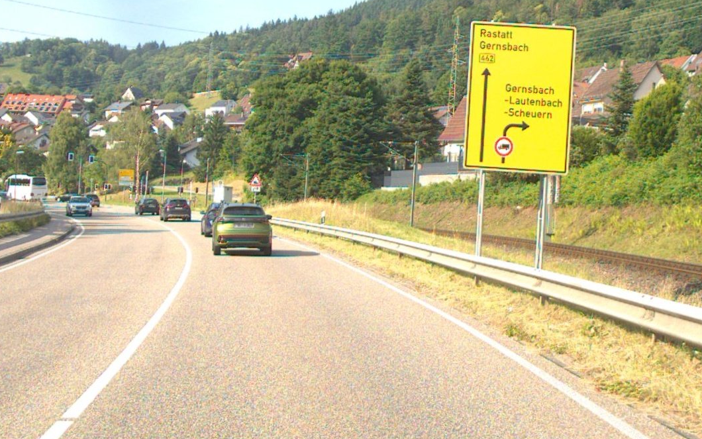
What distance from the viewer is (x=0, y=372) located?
9897 mm

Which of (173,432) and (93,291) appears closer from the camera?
(173,432)

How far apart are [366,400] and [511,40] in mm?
13260

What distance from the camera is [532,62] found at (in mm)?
20584

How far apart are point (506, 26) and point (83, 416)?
14545mm

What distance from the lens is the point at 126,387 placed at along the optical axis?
8903mm

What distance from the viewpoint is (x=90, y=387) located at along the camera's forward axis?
8.94 meters

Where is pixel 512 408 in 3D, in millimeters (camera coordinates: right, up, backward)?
(1247, -1386, -8274)

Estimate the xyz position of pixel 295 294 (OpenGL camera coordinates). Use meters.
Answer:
(-0.94, -1.21, -18.07)

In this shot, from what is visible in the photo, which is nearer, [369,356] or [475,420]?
[475,420]

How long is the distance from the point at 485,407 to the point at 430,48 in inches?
519

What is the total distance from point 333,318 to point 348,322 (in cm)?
46

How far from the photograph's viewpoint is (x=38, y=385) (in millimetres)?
9072

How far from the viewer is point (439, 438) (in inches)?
285

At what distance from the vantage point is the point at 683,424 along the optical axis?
25.0 ft

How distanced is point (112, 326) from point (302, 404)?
5833 mm

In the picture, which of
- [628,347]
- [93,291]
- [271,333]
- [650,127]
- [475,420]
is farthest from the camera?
[650,127]

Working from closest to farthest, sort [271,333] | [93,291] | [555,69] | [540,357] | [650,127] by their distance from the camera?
[540,357] < [271,333] < [93,291] < [555,69] < [650,127]

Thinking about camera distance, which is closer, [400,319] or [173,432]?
[173,432]

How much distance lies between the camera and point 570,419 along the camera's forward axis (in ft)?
25.9

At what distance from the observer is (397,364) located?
10449mm

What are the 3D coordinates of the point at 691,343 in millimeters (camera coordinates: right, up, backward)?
(2762, -961, -8732)

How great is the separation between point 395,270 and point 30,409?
1573 cm
